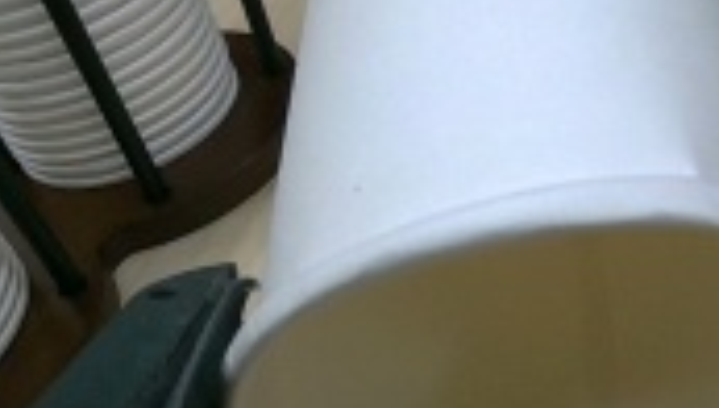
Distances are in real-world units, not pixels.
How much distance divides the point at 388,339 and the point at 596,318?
17mm

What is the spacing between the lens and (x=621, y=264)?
0.213ft

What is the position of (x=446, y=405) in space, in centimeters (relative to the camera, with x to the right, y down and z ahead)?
(0.8, 1.8, 7.9)

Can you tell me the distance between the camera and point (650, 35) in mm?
70

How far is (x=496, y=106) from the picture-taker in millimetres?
66

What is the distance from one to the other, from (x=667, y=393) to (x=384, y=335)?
0.086 feet

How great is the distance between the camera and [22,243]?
265 mm

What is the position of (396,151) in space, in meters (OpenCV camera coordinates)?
(0.003, -0.004, 0.067)

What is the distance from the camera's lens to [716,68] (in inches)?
2.82

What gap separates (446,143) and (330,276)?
13 millimetres

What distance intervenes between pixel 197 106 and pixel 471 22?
217 mm

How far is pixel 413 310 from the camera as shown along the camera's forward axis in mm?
70

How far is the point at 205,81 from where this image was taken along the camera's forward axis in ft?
0.927

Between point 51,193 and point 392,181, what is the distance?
236 millimetres

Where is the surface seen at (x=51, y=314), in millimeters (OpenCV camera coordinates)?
(-79, 29, 242)

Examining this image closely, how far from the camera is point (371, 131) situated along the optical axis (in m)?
0.071

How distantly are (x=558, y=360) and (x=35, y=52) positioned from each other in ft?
0.690

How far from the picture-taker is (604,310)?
0.070m
